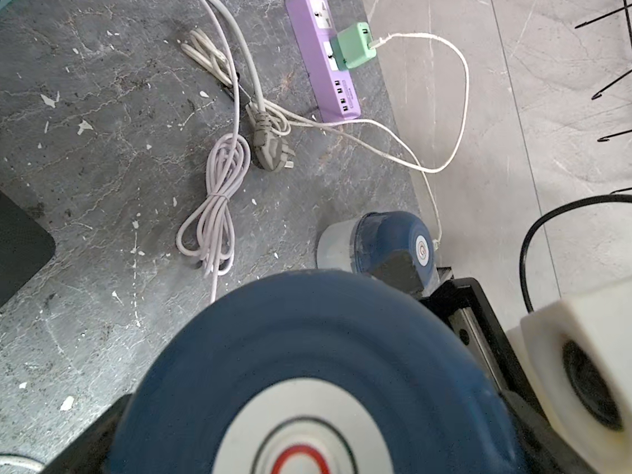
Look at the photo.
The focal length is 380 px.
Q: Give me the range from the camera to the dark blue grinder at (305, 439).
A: About 0.069 m.
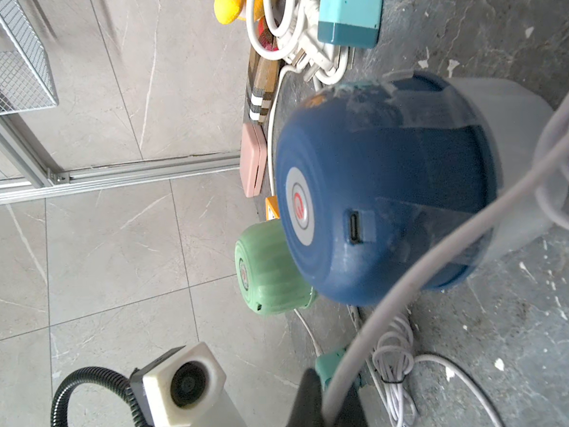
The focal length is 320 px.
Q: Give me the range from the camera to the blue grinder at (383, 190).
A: About 0.095 m.
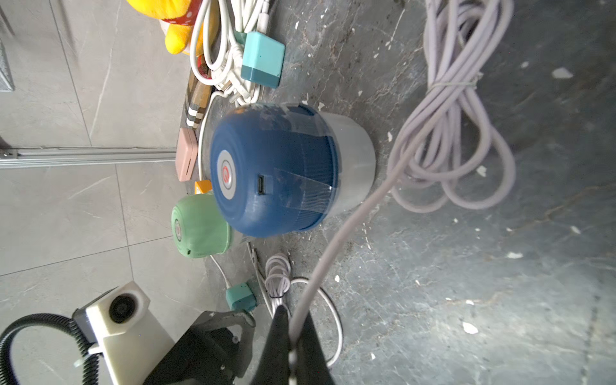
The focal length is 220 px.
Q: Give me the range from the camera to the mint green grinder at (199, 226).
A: About 0.273 m.
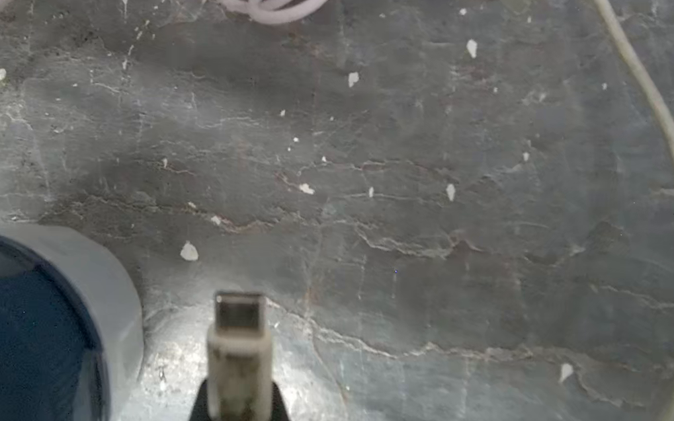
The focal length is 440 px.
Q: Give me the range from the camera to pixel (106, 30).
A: About 0.171 m.
